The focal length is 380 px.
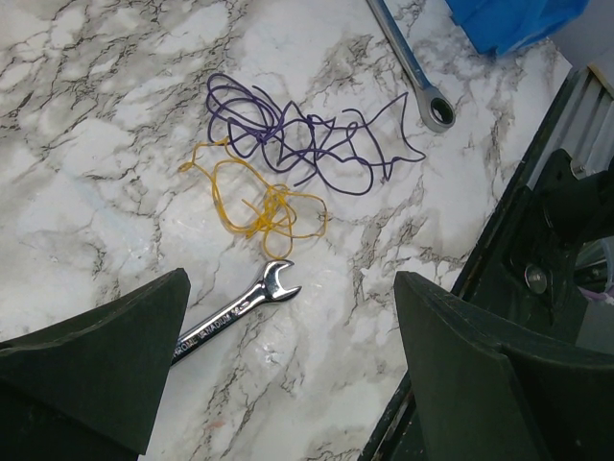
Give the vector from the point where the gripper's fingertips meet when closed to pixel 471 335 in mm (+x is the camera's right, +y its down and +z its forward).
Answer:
(43, 4, -64)

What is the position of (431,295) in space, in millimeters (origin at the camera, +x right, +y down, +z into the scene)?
(38, 19, 116)

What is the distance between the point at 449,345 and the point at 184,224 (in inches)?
7.31

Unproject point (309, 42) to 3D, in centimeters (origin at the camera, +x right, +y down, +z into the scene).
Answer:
(0.0, -16.8, 32.6)

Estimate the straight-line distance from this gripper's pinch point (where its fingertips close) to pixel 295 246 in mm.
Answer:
118

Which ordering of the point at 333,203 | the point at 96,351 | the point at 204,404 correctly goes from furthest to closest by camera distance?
the point at 333,203 → the point at 204,404 → the point at 96,351

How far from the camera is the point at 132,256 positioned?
21.9 centimetres

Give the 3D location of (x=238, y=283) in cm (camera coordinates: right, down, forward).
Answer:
(-4.6, 3.1, 24.2)

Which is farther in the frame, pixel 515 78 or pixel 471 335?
pixel 515 78

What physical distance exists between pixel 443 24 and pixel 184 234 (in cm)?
38.2

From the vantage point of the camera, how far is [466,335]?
0.086m

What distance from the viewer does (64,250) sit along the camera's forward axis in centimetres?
20.5

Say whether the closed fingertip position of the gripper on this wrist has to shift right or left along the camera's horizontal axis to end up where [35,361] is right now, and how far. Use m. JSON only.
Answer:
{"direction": "left", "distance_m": 0.042}

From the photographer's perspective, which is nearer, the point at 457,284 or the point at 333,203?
the point at 333,203

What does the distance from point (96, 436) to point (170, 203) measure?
17.2 centimetres

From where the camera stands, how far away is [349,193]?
0.973 feet

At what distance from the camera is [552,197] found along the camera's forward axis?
38.7 cm

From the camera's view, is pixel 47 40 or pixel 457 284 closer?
pixel 47 40

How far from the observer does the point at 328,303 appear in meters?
0.266

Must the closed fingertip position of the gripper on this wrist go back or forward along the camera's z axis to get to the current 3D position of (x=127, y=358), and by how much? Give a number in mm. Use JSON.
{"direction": "back", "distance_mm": 53}

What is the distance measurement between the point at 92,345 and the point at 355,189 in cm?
24.5

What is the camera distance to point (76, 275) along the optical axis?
8.05 inches

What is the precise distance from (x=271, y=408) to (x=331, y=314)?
0.073 metres

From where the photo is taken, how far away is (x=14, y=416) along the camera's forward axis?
0.061 metres

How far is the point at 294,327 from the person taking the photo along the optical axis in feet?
0.822

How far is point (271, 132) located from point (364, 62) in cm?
13.2

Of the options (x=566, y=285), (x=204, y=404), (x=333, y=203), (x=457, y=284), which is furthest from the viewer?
(x=566, y=285)
